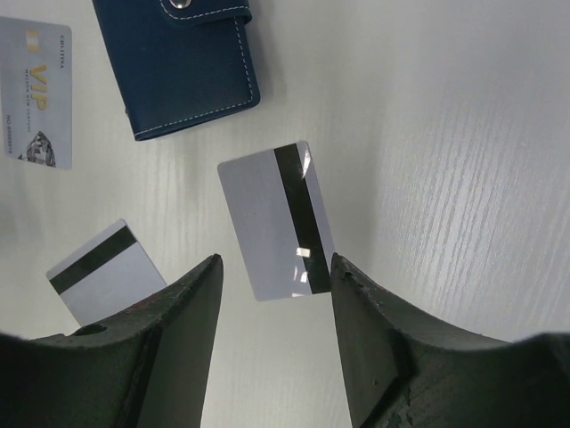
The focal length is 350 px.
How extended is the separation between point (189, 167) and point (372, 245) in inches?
4.43

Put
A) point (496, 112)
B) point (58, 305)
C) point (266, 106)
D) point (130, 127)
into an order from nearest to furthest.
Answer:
point (496, 112) → point (266, 106) → point (130, 127) → point (58, 305)

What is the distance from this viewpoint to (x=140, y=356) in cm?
6.1

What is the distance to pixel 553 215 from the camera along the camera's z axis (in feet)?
0.534

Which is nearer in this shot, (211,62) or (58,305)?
(211,62)

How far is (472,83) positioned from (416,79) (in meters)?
0.025

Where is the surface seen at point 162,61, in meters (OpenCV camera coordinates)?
(-0.062, -0.078, 0.175)

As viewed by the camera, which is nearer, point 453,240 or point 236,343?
point 453,240

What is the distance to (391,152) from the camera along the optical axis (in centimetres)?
17.4

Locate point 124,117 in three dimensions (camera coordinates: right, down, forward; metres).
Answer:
(-0.095, -0.059, 0.205)

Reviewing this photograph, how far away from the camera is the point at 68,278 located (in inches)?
9.64

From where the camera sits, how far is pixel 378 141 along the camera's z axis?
0.174 metres

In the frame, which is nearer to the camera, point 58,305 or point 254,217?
point 254,217

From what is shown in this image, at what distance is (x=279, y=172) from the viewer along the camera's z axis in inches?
7.48

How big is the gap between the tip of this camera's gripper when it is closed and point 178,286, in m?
0.052

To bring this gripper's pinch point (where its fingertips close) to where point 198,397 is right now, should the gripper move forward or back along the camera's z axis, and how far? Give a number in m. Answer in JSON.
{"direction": "back", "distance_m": 0.044}

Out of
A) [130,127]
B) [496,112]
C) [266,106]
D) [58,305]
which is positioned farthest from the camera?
[58,305]

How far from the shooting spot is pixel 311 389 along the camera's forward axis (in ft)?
0.714

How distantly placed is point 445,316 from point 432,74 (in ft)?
0.404

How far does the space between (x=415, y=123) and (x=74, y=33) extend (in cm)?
19.8

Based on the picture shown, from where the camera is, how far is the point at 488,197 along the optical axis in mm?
168

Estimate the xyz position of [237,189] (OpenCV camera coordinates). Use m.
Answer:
(-0.027, -0.016, 0.198)

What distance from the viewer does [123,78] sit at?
0.595ft

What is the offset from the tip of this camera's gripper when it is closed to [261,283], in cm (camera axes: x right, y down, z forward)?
(-1.0, 1.9, 5.9)

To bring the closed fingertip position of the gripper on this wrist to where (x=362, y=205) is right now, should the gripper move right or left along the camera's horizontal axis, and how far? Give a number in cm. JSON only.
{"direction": "right", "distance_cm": 4.4}

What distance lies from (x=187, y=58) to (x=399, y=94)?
0.105 metres

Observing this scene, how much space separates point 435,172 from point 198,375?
0.139 meters
